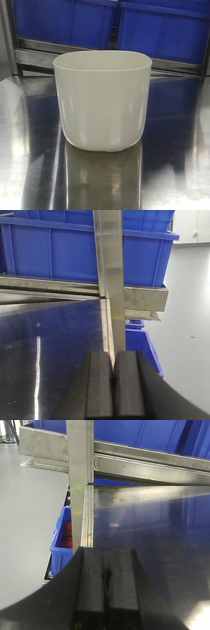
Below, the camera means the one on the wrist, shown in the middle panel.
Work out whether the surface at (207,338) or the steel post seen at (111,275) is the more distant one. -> The surface at (207,338) is the farther one.
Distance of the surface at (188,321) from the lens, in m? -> It's roughly 2.172 m from the lens.
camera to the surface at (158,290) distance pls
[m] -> It's 0.581 m away.
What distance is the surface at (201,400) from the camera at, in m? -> Roughly 1.469 m from the viewpoint.
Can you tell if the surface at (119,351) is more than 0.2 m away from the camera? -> no
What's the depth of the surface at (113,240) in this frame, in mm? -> 516 mm.
